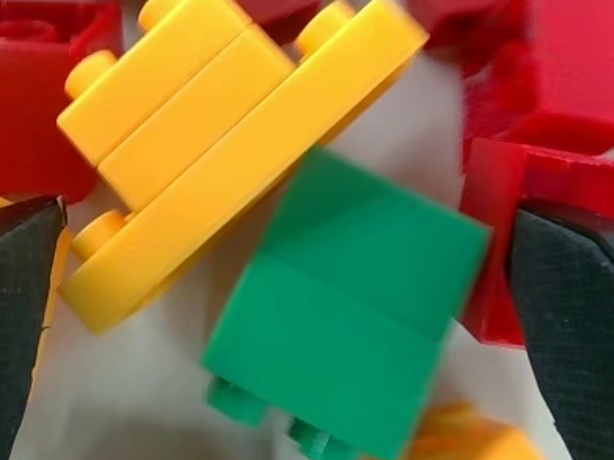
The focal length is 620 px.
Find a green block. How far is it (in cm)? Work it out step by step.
Location: (344, 306)
Opposite edges: (295, 418), (402, 189)
Size in the image = √((402 - 295)² + (418 - 189)²) = 253 px
Physical size ≈ 3.8 cm
Depth = focal length · physical size / size in the image = 620 · 3.8 / 253 = 9.3 cm
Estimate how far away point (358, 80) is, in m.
0.095
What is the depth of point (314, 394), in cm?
9.1
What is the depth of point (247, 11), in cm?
11.8
